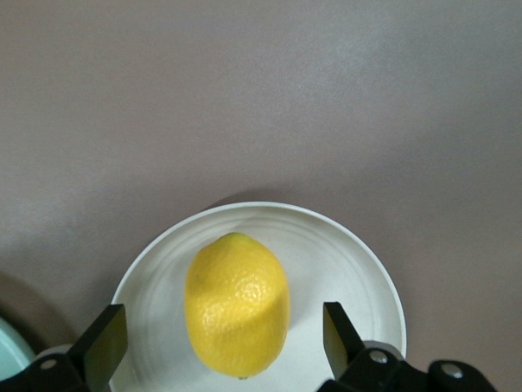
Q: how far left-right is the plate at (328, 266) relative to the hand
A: right by 0.07 m
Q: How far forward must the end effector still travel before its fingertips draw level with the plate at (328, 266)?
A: roughly 0.07 m
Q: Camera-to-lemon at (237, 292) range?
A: roughly 0.18 m
